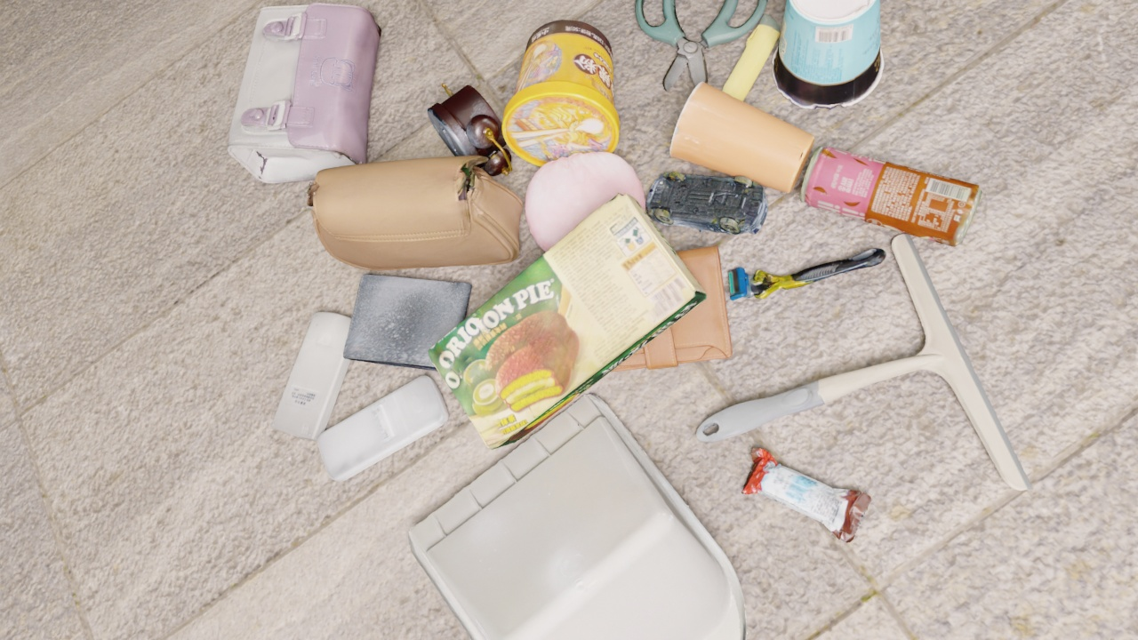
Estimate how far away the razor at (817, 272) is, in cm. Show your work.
Edges: (728, 281), (883, 261)
Real span across the view ~ 14.6 cm
Span in the image = sqrt((883 - 728)**2 + (281 - 261)**2) = 156 px
Focal length ~ 820 px
Distance = focal length * real span / span in the image = 820 * 14.6 / 156 = 76.7 cm
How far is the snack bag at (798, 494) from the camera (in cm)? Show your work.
Edges: (751, 471), (861, 520)
Real span across the view ~ 10.3 cm
Span in the image = sqrt((861 - 751)**2 + (520 - 471)**2) = 120 px
Distance = focal length * real span / span in the image = 820 * 10.3 / 120 = 70.4 cm
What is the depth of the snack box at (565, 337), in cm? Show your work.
Edges: (458, 402), (667, 242)
Real span across the view ~ 23.9 cm
Span in the image = sqrt((667 - 458)**2 + (402 - 242)**2) = 263 px
Distance = focal length * real span / span in the image = 820 * 23.9 / 263 = 74.5 cm
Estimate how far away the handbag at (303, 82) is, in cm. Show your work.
Edges: (304, 4), (304, 180)
Real span across the view ~ 20.5 cm
Span in the image = 180 - 4 = 176 px
Distance = focal length * real span / span in the image = 820 * 20.5 / 176 = 95.5 cm
